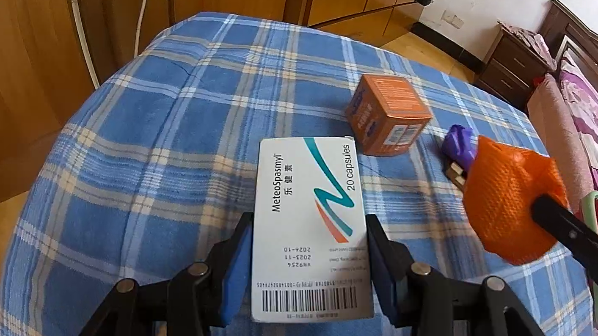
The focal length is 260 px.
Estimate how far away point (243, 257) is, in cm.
9.1
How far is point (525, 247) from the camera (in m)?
0.116
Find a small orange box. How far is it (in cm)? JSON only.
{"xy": [387, 114], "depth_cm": 16.7}
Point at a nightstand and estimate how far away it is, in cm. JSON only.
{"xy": [513, 66], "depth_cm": 130.5}
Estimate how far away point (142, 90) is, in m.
0.184
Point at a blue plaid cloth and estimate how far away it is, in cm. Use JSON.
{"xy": [149, 173], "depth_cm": 14.7}
